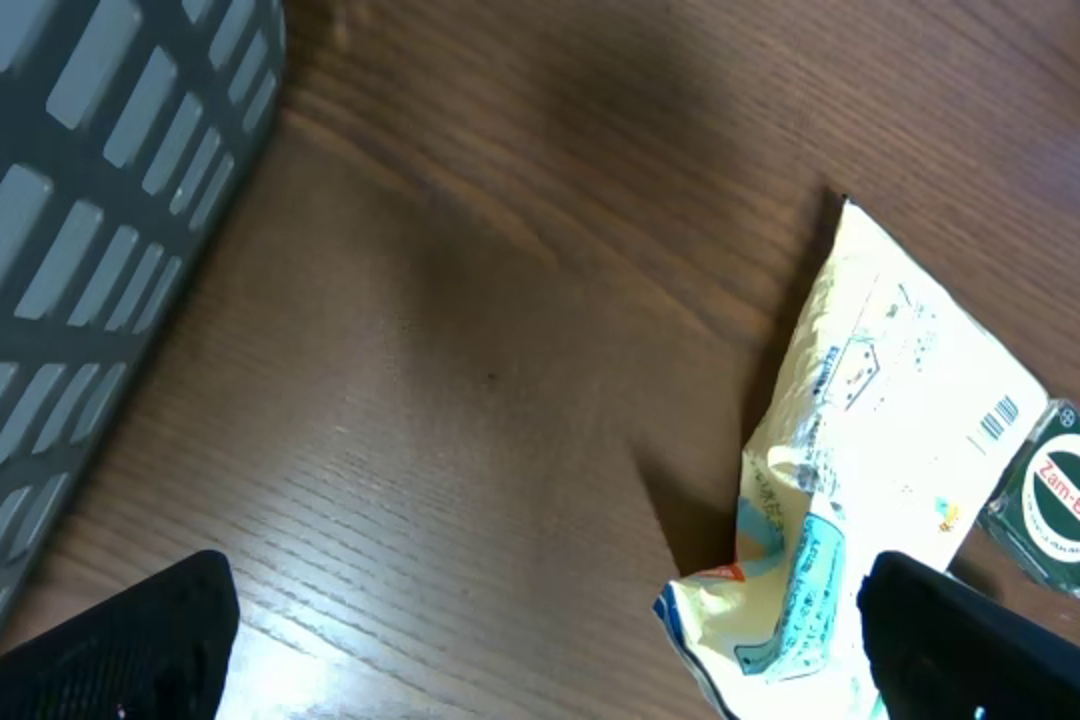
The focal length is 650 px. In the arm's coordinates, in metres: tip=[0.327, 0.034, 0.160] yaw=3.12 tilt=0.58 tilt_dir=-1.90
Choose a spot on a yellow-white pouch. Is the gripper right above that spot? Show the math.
Yellow-white pouch: at (895, 427)
Going straight down, the gripper lands at: (457, 481)
Gap right in the image: about 0.163 m
Gap up in the image: about 0.024 m
Image right, in the arm's axes = (cos(yaw), sin(yaw)) = (cos(3.12), sin(3.12)) = (-1.000, 0.022)
Image up, in the arm's axes = (-sin(yaw), cos(yaw)) = (-0.022, -1.000)
Move = gap right * image right + gap up * image up = 0.163 * (-1.000, 0.022) + 0.024 * (-0.022, -1.000) = (-0.164, -0.020) m
Goal = tip + move = (0.327, 0.034) + (-0.164, -0.020) = (0.163, 0.014) m
Length of the move = sqrt((-0.164)^2 + (-0.020)^2) = 0.165 m
Lined up (within 0.02 m)? 0.165 >= 0.02, so no
